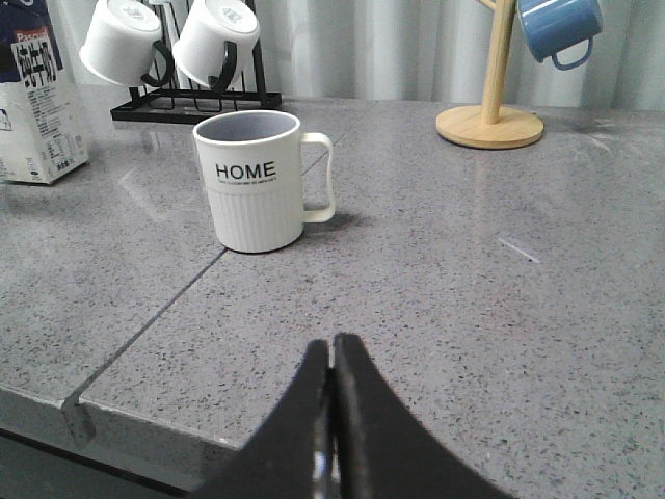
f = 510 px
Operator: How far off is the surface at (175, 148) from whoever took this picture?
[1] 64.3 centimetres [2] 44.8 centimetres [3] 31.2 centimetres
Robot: [1]
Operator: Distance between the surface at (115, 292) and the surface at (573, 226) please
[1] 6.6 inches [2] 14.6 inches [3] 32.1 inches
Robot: [2]
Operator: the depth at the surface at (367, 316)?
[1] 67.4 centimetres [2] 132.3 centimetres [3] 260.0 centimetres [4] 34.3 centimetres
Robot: [4]
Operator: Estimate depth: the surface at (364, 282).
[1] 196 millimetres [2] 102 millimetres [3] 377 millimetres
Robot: [3]
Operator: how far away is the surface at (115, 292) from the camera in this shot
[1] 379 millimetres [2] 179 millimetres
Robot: [1]
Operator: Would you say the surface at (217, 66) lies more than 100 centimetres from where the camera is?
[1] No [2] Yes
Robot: [1]
